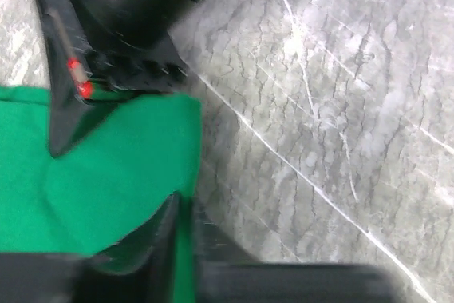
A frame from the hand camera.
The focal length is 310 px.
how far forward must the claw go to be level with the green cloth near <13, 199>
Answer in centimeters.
3.9 cm
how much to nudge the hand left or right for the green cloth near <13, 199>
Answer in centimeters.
left by 12.6 cm
